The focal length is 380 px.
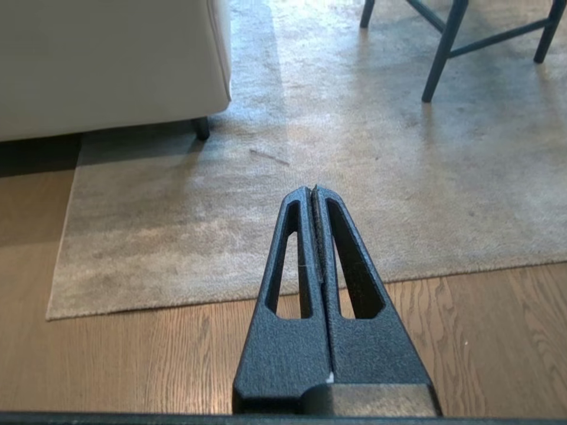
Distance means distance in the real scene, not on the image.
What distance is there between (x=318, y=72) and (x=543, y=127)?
0.611 m

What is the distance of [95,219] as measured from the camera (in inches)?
35.66

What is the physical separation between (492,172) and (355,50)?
541 millimetres

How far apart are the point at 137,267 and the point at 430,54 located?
3.299 ft

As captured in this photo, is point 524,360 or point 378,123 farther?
point 378,123

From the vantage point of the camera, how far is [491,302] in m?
0.770

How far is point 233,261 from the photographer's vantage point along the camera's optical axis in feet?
2.743

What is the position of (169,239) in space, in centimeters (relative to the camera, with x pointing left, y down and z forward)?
(26.0, 6.3, 87.0)

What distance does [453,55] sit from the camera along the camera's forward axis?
94.9 centimetres

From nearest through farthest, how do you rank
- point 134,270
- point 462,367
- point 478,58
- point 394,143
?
point 462,367, point 134,270, point 394,143, point 478,58

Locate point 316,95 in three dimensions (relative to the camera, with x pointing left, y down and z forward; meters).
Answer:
(-0.091, -0.325, 1.070)

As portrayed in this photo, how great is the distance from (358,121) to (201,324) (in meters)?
0.642

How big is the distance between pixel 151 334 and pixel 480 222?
2.463 feet

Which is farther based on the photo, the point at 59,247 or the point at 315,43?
the point at 315,43

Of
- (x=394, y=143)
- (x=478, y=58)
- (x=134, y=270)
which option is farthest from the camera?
(x=478, y=58)

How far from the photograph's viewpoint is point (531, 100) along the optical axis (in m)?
1.028

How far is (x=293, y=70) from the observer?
112.6 cm

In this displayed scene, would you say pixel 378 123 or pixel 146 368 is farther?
pixel 378 123

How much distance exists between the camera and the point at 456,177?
91.6 centimetres

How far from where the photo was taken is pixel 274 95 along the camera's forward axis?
1.077 m

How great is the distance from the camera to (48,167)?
1000 mm

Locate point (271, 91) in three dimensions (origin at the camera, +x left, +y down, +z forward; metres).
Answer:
(0.035, -0.341, 1.086)

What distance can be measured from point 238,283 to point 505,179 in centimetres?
67.3
